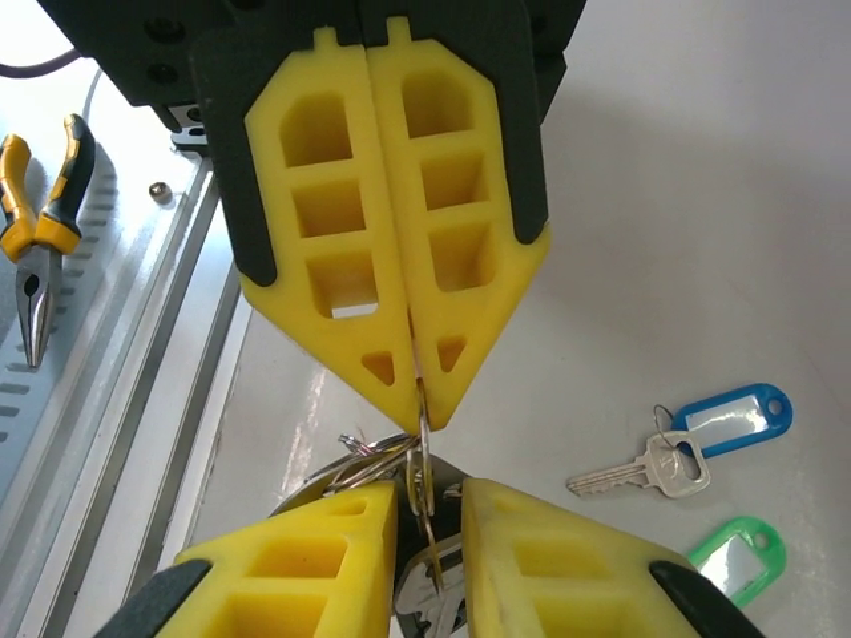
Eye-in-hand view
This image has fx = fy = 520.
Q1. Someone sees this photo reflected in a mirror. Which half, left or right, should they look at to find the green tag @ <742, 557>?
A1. Left.

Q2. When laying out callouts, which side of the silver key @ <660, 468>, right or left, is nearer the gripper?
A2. Left.

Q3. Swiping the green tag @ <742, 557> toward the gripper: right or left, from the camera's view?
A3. Left.

